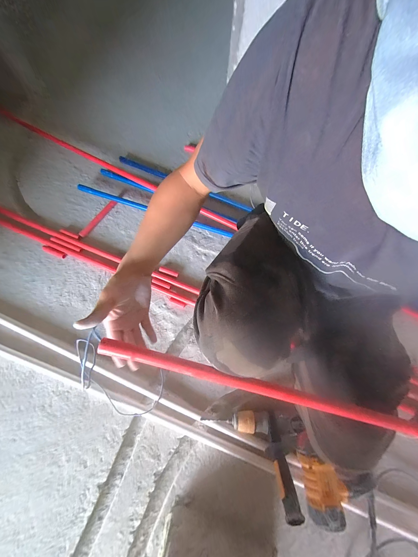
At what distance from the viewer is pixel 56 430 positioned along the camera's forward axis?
0.62 m

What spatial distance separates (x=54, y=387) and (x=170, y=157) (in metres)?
1.15

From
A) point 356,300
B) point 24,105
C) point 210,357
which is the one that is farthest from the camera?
point 24,105

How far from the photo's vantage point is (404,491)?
1.974 ft

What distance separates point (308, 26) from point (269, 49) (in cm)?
3.7

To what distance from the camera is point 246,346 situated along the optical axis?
0.26 m

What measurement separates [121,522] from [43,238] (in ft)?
3.01

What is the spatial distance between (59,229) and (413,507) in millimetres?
1420

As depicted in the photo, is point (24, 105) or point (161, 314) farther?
point (24, 105)

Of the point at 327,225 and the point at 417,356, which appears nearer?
the point at 327,225

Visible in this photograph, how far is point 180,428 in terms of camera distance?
0.63m

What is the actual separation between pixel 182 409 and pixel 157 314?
30.0cm

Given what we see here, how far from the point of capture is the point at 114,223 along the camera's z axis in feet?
2.58

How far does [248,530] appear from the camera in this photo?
1.838ft

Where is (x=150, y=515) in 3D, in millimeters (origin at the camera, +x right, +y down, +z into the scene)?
(-169, 685, 597)

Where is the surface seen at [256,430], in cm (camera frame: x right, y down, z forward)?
(13.6, 43.3, 58.7)

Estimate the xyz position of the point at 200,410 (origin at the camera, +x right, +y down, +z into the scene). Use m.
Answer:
(-0.027, 0.417, 0.650)

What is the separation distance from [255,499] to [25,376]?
2.648ft

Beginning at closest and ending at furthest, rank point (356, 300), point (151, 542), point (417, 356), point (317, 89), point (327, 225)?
point (317, 89)
point (327, 225)
point (356, 300)
point (151, 542)
point (417, 356)

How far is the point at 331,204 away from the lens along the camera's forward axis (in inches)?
9.00

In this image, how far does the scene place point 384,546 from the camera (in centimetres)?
56.0

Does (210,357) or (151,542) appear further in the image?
(151,542)

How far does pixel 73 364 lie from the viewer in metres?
0.65
